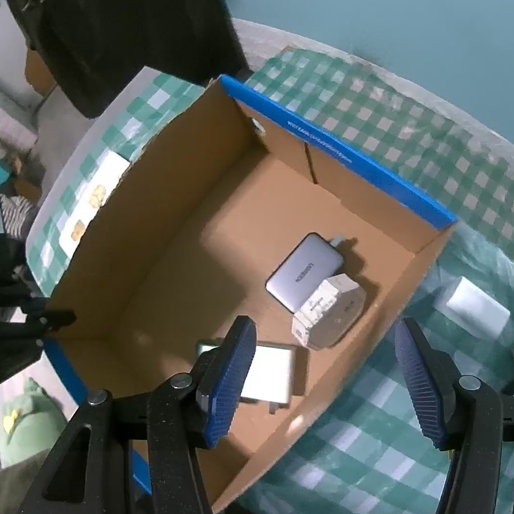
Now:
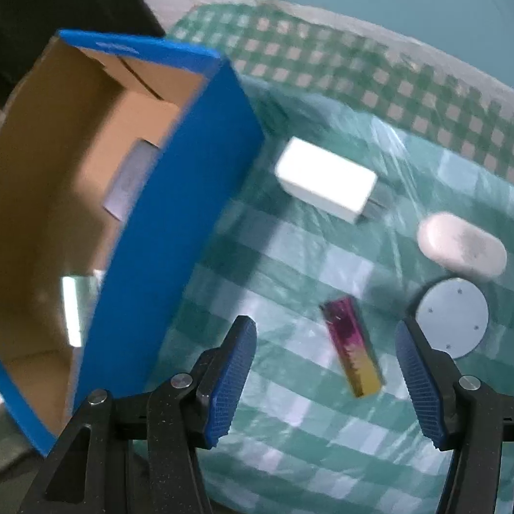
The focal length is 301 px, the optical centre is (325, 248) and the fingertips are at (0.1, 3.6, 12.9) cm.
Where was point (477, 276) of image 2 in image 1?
out of view
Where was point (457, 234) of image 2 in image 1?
out of view
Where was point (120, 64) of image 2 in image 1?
[300, 148]
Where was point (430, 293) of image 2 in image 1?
out of view
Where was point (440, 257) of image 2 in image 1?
out of view
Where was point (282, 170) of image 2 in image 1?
[453, 302]
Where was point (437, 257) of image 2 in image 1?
out of view
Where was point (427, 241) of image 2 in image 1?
out of view
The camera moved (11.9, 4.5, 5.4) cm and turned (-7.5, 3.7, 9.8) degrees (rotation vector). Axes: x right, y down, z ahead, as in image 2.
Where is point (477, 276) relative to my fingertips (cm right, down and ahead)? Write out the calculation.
Same point in image 1: out of view, so can't triangulate
Depth by eye ≈ 20.1 cm
Right of the camera ≈ 11.2 cm
Down from the camera ≈ 2.1 cm
Offset = (right, down, depth) - fingertips = (11.2, 2.1, 20.1) - (0.1, 3.6, 12.9) = (11.1, -1.5, 7.2) cm
Between the fingers? no
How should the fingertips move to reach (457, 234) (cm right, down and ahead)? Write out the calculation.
Same point in image 1: out of view, so can't triangulate
Depth by eye ≈ 20.0 cm
Right of the camera ≈ 9.4 cm
Down from the camera ≈ -0.9 cm
Offset = (right, down, depth) - fingertips = (9.4, -0.9, 20.0) - (0.1, 3.6, 12.9) = (9.3, -4.5, 7.1) cm
Between the fingers? no
